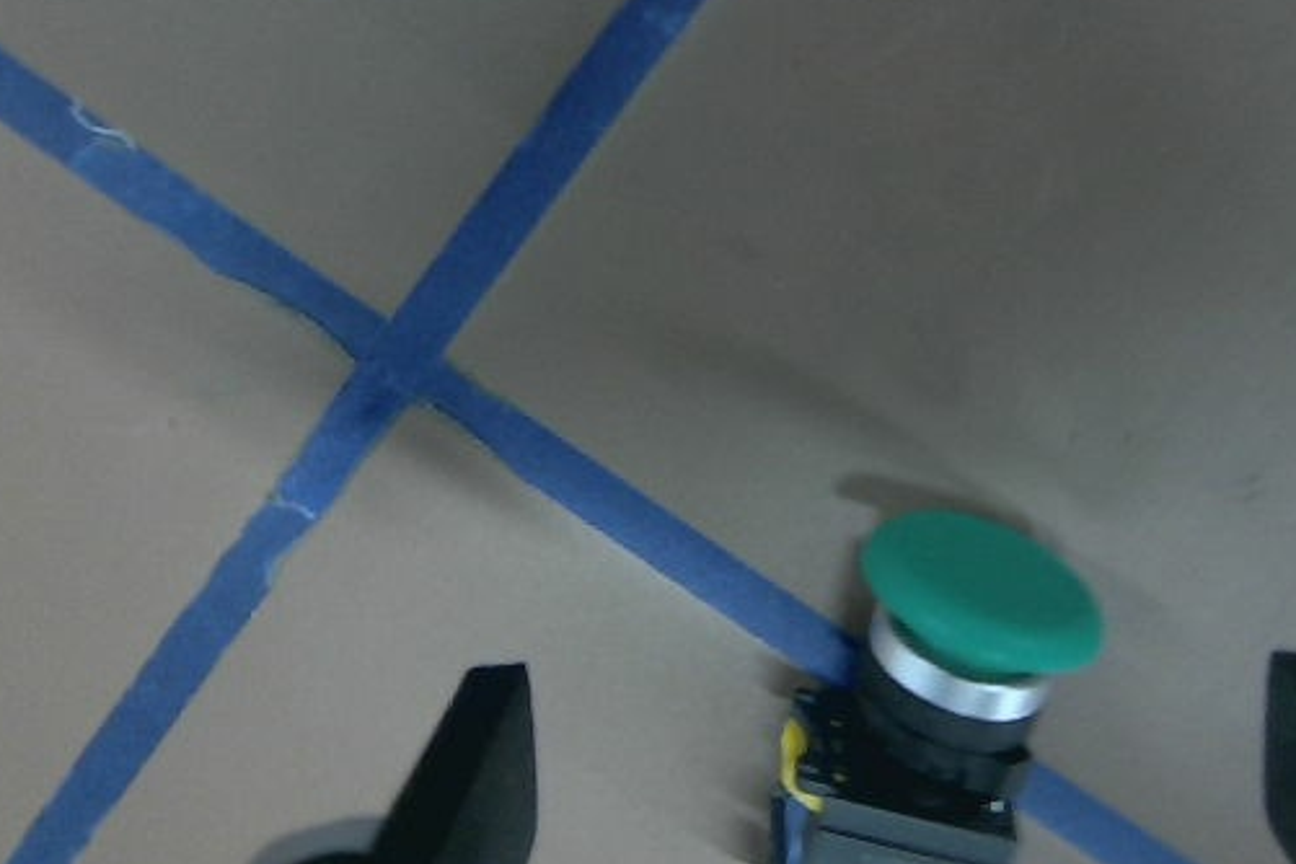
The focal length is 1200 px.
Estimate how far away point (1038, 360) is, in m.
0.190
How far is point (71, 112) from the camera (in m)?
0.184
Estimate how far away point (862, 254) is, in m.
0.187
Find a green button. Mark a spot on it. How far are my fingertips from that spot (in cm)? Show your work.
Where the fingertips would meet: at (889, 685), depth ≈ 16.0 cm
Green button: at (986, 601), depth ≈ 19.0 cm
Forward = object depth - fingertip depth = 19.0 - 16.0 = 3.0 cm
Right of the fingertips ≈ 1.8 cm
Down from the fingertips ≈ -0.3 cm
Total distance = √(forward² + right² + down²) = √(3.0² + 1.8² + (-0.3)²) = 3.5 cm
